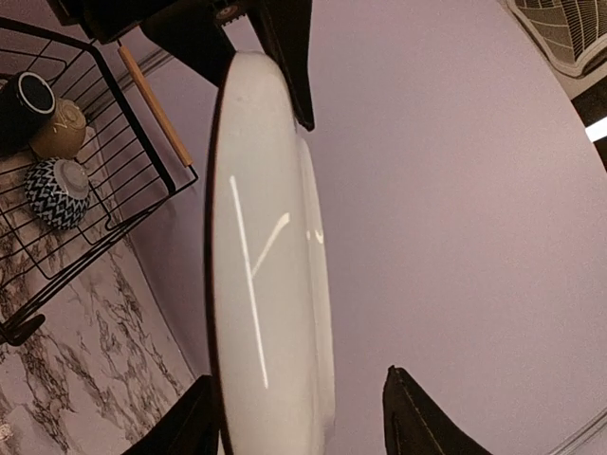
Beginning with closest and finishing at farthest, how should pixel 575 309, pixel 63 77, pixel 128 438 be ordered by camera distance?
pixel 128 438, pixel 575 309, pixel 63 77

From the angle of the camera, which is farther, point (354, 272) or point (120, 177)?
point (120, 177)

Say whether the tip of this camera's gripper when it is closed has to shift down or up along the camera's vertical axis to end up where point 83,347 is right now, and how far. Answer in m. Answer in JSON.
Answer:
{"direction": "down", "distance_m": 0.110}

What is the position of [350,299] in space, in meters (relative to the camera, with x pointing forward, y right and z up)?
(0.538, 0.093, -0.124)

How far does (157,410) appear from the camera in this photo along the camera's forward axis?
16.18 inches

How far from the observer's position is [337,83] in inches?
21.96

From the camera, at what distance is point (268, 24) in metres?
0.091

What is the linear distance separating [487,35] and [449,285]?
51.0 cm

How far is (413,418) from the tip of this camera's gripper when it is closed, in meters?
0.040

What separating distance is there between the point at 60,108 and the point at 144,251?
0.316 meters

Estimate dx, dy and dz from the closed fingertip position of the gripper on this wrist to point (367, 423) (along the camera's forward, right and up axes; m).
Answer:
(0.427, 0.132, -0.315)

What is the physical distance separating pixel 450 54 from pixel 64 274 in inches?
29.60

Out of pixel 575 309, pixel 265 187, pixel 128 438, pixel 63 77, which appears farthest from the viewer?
pixel 63 77

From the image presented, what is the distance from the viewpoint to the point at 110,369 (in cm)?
37.4

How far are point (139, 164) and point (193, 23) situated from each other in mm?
599

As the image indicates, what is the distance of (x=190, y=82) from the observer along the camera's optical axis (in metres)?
0.613

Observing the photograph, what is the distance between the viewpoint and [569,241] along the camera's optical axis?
0.473 m

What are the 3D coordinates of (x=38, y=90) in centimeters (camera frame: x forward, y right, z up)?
(31.7, -34.4, 18.0)

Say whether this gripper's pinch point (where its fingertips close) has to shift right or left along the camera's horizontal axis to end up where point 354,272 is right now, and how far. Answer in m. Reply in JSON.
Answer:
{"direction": "right", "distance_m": 0.097}

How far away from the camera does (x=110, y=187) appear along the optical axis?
0.595m

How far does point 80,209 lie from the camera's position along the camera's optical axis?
0.394 metres

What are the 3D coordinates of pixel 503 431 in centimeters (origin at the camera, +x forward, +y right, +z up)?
(47.4, 41.8, -41.6)

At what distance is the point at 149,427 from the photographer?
37.4 cm

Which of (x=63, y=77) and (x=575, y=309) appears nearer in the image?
(x=575, y=309)

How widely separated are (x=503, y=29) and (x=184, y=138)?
70.6 cm

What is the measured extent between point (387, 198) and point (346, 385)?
0.336 m

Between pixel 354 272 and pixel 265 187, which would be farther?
pixel 354 272
